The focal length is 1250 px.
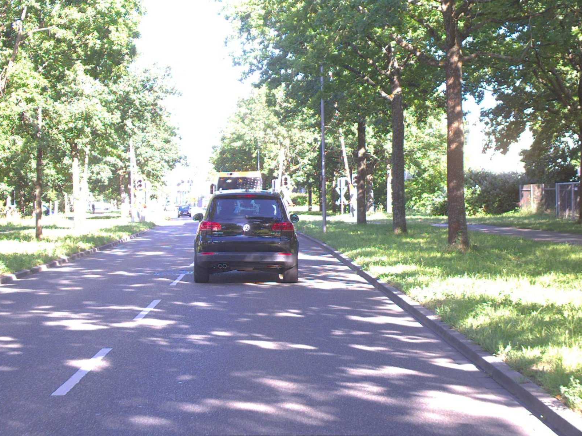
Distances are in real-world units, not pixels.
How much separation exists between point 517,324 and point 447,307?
110 inches

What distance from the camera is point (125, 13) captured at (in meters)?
32.7

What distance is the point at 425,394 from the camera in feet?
31.9

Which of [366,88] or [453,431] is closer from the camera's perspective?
[453,431]

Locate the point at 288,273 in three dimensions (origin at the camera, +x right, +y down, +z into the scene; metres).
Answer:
(-0.04, 0.93, 21.29)

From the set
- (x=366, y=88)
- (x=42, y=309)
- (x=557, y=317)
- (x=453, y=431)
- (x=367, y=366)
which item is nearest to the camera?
(x=453, y=431)

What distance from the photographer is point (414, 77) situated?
40401 millimetres

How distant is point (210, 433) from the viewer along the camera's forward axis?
8.10m

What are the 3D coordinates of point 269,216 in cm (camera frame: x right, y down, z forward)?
(-36, -2, 2090)

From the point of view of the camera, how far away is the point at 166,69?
5531 cm

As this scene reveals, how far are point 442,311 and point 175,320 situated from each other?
3320mm

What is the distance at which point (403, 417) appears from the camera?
28.4 feet

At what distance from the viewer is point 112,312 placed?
16.5 metres

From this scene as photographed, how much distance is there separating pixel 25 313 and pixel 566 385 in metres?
9.46

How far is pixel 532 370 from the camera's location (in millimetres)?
10178

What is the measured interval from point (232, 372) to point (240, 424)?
2.44 m

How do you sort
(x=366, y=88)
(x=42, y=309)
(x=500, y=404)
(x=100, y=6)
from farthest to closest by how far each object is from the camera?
(x=366, y=88)
(x=100, y=6)
(x=42, y=309)
(x=500, y=404)

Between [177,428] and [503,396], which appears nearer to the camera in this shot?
[177,428]

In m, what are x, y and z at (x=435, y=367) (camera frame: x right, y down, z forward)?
(1.30, 1.33, 11.21)

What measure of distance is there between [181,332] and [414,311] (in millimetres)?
4022

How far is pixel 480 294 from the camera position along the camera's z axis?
631 inches

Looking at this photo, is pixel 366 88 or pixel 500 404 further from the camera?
pixel 366 88

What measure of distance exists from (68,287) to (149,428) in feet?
44.5
